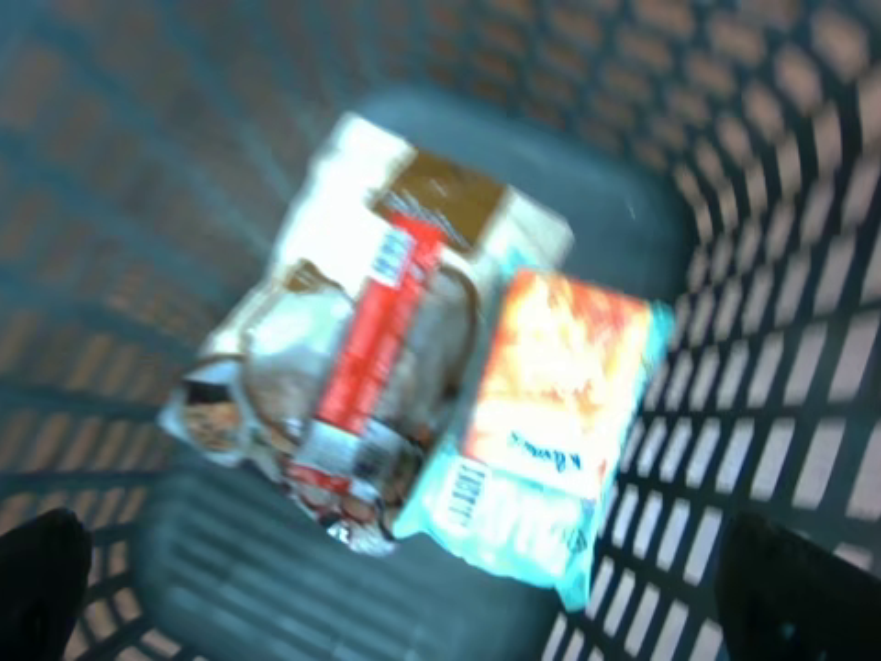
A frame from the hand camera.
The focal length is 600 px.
[INFO] gripper move toward the grey basket located at (55, 155): left by 108 mm; up by 39 mm; forward by 126 mm
[INFO] the barcode located at (391, 259) approach depth from fingertips: 252 mm
